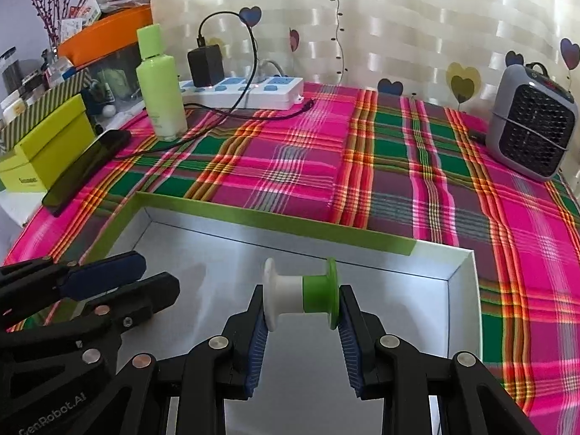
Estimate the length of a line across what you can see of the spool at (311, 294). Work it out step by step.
Actual size ~ 2.9 cm
Edge pixels: (263, 294), (338, 294)
Size in pixels = 338 - 263 = 75 px
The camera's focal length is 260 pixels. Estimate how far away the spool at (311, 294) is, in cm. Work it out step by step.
Distance from the camera = focal length * actual size / size in pixels = 260 * 2.9 / 75 = 10.1 cm
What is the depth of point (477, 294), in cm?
10.9
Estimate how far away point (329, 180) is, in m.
0.221
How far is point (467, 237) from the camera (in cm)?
17.7
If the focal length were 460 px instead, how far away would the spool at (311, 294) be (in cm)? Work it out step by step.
Distance from the camera = focal length * actual size / size in pixels = 460 * 2.9 / 75 = 17.8 cm
